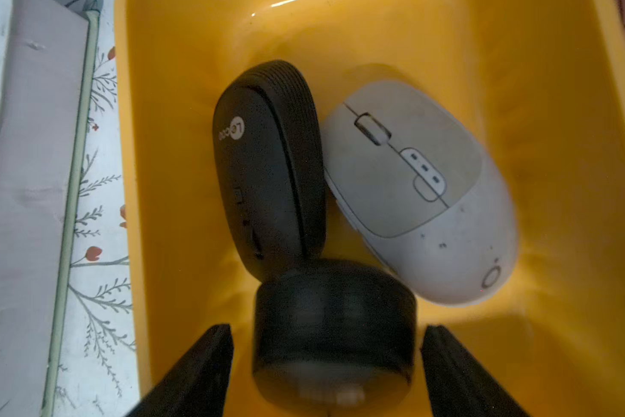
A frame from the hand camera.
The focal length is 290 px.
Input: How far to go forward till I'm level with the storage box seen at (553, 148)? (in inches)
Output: 1.7 inches
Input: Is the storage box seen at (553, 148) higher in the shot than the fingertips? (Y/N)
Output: Y
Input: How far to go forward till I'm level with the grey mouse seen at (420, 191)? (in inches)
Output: 1.4 inches
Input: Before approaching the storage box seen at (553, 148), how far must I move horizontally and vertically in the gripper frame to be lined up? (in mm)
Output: right by 87 millimeters, up by 47 millimeters
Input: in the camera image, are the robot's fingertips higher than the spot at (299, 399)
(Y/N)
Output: Y
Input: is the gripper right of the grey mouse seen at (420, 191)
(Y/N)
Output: N
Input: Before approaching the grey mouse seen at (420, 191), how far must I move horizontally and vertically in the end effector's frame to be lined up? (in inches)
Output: right by 1.3 inches, up by 1.3 inches
